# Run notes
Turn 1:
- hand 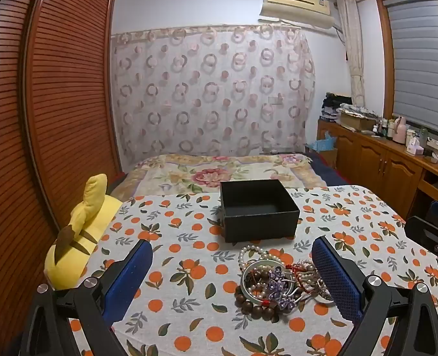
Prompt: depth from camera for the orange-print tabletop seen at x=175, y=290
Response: 241 millimeters

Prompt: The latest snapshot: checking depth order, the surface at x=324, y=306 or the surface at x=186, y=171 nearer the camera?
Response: The surface at x=324, y=306

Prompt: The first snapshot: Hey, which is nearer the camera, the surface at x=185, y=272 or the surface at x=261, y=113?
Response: The surface at x=185, y=272

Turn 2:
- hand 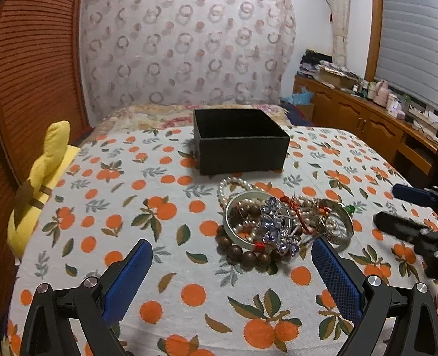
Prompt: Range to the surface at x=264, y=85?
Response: 2068 millimeters

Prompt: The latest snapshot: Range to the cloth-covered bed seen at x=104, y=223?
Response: 202 millimeters

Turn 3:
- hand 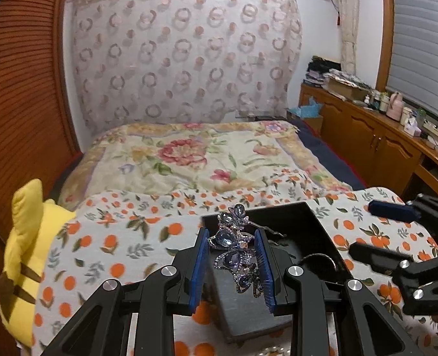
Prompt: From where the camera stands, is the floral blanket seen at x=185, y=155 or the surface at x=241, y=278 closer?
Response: The surface at x=241, y=278

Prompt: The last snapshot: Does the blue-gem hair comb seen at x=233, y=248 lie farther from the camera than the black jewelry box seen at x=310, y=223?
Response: No

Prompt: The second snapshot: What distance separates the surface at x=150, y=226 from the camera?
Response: 204 millimeters

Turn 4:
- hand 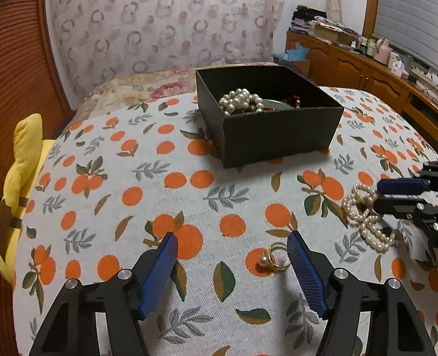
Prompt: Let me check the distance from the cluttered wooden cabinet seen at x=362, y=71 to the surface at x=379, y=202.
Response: 1559 millimeters

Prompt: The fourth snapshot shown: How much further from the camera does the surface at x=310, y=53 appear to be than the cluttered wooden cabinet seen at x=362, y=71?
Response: 462 millimeters

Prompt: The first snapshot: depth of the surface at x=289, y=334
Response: 169 millimeters

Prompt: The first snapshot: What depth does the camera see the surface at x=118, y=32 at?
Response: 1620 millimeters

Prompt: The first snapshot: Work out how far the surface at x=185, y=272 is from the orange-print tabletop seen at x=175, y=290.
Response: 36 millimeters

